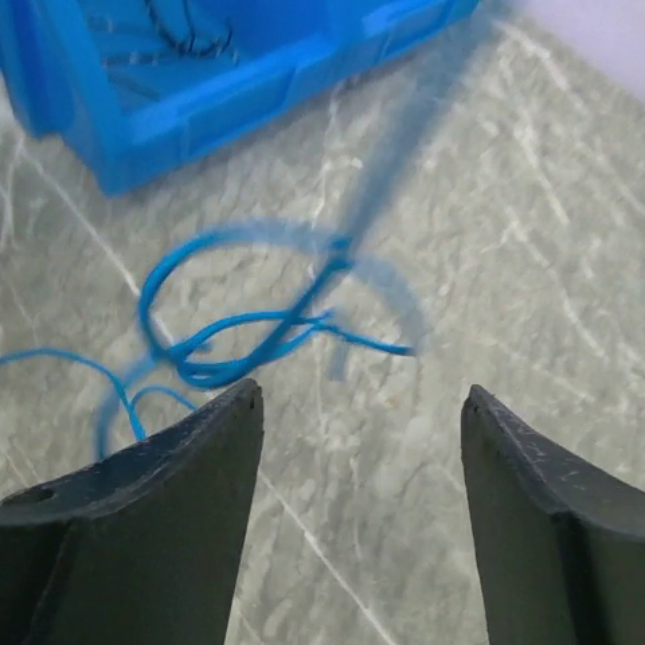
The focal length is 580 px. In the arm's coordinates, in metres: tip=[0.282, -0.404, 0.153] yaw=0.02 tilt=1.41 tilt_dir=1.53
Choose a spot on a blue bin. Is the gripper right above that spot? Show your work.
Blue bin: pixel (143, 77)
Spot straight below the gripper: (263, 502)
Error right in the image ≈ -0.097 m
Error up in the image ≈ 0.220 m
Image right, in the arm's axes = (cos(yaw), sin(yaw)) = (cos(0.02), sin(0.02)) = (1.000, 0.020)
Image up, in the arm's axes = (-sin(yaw), cos(yaw)) = (-0.020, 1.000)
Move = error right × image right + error up × image up = -0.097 × (1.000, 0.020) + 0.220 × (-0.020, 1.000) = (-0.101, 0.218) m
Target = tip + move = (0.282, -0.404) + (-0.101, 0.218) = (0.181, -0.186) m
Length of the move = √((-0.101)² + 0.218²) = 0.240 m
Lined up (within 0.02 m)? 0.240 ≥ 0.02, so no
